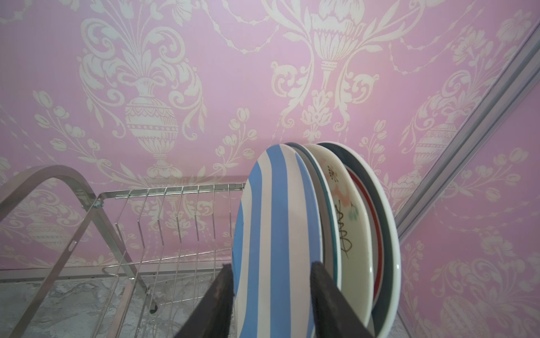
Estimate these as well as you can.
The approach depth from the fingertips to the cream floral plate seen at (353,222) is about 42 millimeters.
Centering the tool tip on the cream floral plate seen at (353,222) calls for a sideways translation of 60 millimeters to the right.
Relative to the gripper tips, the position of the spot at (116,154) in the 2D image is higher.
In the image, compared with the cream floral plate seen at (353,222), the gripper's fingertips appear lower.
